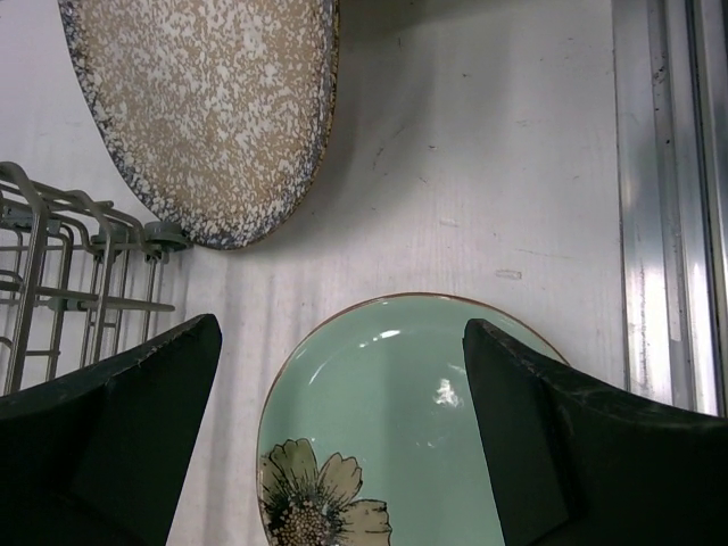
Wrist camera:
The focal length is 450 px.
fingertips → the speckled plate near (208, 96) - 0.214m.
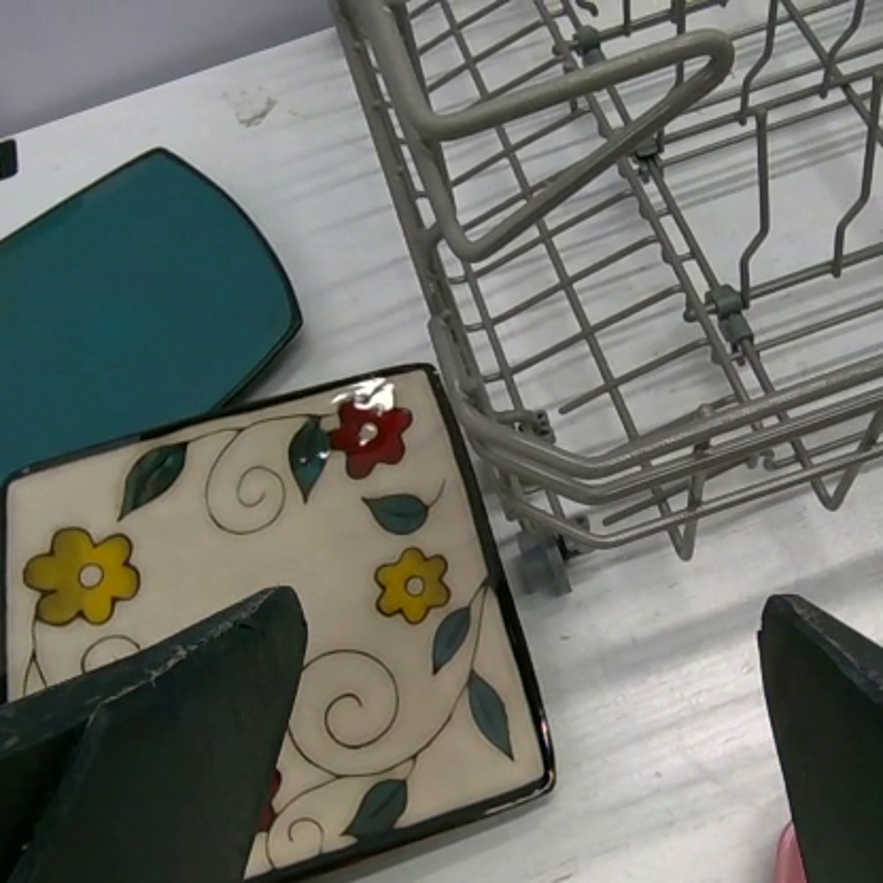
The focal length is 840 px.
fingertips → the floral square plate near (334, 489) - 0.252m.
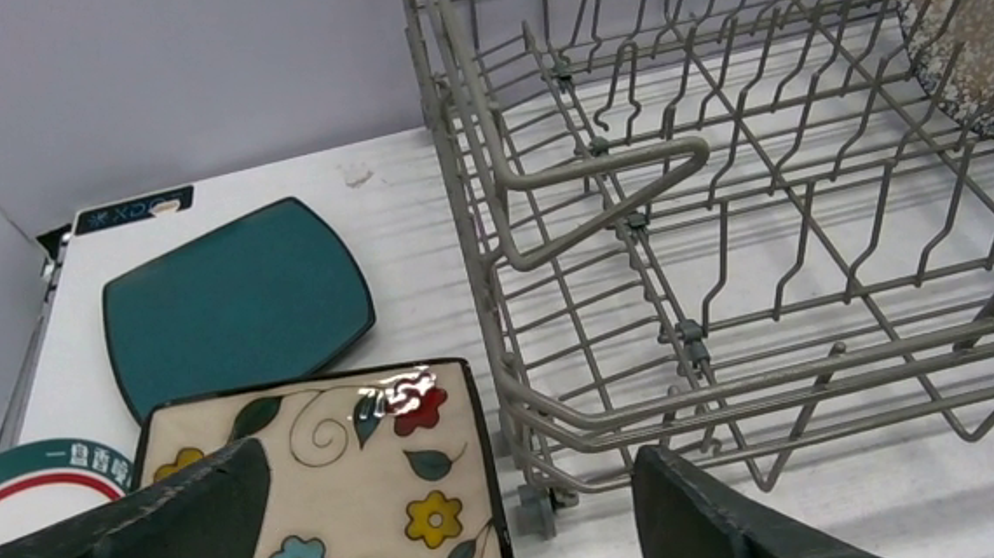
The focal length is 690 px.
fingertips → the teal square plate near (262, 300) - 0.386m.
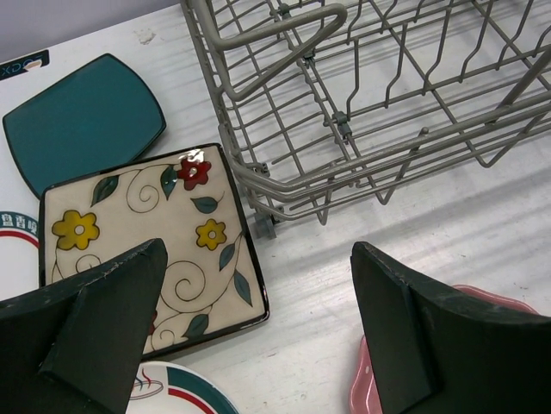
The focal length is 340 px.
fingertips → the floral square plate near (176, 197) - 0.247m.
